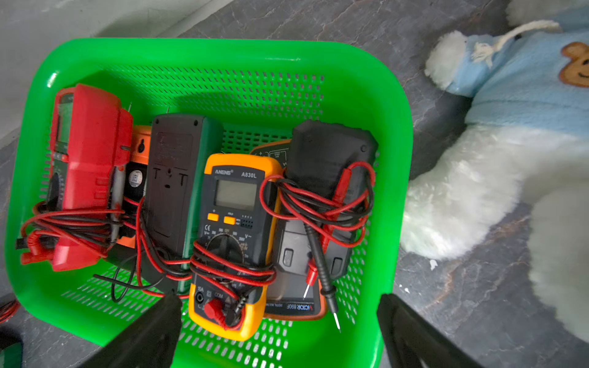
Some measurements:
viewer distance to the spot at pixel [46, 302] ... 21.0 cm
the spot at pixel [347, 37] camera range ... 24.8 cm
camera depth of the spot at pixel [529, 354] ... 20.4 cm
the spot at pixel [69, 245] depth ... 19.7 cm
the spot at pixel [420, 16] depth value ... 23.3 cm
